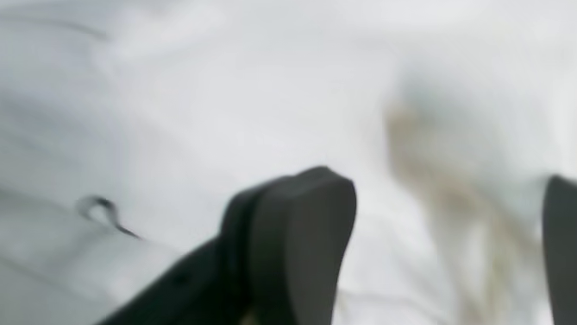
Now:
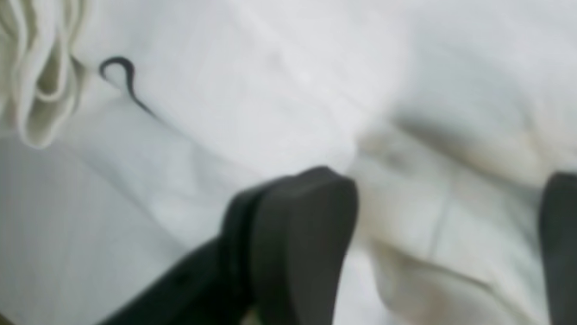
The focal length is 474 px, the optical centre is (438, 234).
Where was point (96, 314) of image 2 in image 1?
out of view
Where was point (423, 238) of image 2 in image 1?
hidden
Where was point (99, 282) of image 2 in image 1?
out of view
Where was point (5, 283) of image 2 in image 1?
out of view
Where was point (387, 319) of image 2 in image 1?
out of view
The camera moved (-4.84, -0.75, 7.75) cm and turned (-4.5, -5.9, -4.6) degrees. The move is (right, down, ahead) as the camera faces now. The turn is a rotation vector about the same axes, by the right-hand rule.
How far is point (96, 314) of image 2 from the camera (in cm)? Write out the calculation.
In image 1: out of view, so can't triangulate
Depth ≈ 23.0 cm
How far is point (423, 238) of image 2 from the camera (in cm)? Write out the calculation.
In image 1: hidden, so can't triangulate
Depth ≈ 12.3 cm
